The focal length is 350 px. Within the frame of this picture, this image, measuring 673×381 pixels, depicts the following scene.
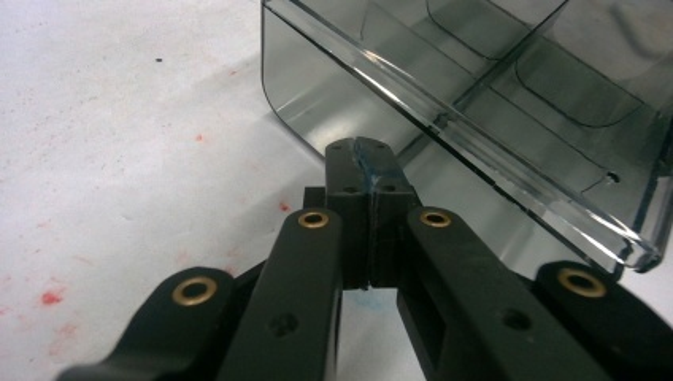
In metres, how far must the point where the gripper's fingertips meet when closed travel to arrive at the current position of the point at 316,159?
0.030

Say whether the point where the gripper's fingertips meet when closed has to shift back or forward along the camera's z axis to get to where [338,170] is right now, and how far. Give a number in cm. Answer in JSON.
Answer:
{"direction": "back", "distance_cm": 1.8}

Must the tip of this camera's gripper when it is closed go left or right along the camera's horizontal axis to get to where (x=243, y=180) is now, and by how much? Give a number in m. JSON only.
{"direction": "left", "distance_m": 0.038}

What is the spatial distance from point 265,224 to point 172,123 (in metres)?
0.055

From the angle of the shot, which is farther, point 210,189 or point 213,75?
point 213,75

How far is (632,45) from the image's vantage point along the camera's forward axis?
0.238m

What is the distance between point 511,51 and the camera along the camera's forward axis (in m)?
0.186

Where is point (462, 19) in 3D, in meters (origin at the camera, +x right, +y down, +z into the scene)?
(0.077, -0.104, 0.208)

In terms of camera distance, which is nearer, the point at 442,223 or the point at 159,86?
the point at 442,223

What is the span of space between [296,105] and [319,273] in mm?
79

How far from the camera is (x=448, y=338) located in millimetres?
57

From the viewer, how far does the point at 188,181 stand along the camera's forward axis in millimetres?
119

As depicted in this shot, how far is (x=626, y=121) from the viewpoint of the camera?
7.45 inches

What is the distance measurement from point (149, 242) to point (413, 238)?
82mm

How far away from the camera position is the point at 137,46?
14.5 centimetres

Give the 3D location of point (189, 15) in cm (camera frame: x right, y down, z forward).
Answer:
(-6.9, -8.3, 16.1)

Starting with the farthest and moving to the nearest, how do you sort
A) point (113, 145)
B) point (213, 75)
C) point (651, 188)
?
point (213, 75) → point (113, 145) → point (651, 188)

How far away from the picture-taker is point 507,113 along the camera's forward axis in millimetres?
172

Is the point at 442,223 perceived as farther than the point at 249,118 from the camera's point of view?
No

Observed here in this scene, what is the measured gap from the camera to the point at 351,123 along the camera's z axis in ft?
0.349

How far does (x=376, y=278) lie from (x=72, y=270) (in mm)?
87

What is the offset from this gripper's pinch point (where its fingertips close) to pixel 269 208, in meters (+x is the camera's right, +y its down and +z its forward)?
(-0.028, 0.011, 0.012)

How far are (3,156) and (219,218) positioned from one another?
0.071 metres

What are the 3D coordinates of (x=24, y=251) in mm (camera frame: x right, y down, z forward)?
(-89, 17, 98)

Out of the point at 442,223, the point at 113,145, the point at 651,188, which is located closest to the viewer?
the point at 442,223

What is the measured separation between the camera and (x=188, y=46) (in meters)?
0.151

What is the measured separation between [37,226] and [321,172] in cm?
9.0
